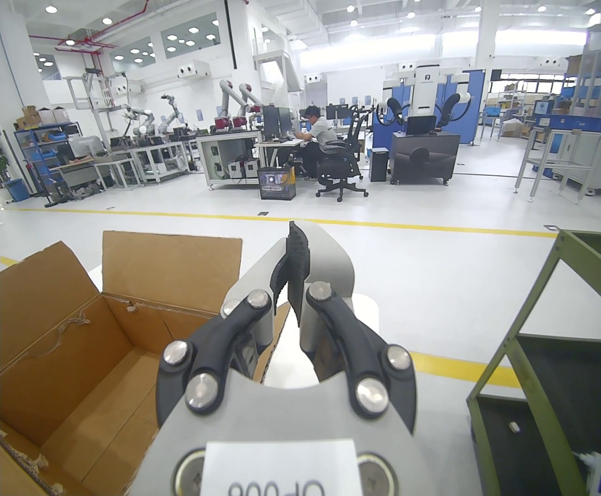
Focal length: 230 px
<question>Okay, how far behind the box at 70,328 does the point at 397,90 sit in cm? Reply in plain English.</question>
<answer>281 centimeters.</answer>
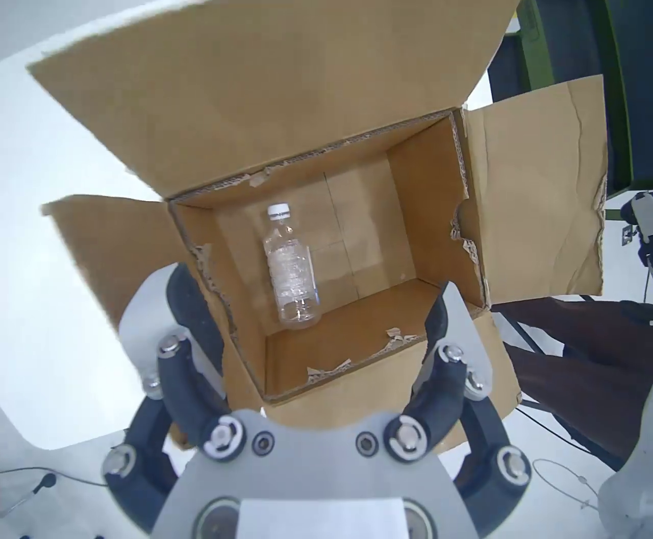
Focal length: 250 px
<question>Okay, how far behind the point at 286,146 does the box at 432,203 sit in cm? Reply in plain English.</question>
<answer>12 centimeters.</answer>
